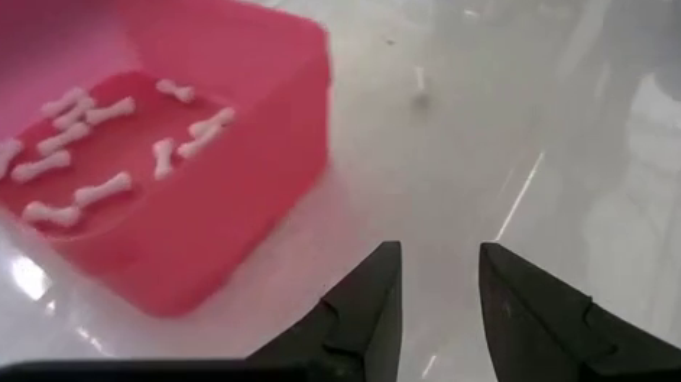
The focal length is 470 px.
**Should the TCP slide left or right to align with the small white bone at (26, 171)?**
left

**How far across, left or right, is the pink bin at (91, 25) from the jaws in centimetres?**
18.8 left

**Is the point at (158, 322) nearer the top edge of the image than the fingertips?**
No.

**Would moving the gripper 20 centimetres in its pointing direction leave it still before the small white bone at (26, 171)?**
No.

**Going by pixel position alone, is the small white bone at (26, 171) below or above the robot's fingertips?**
Above.

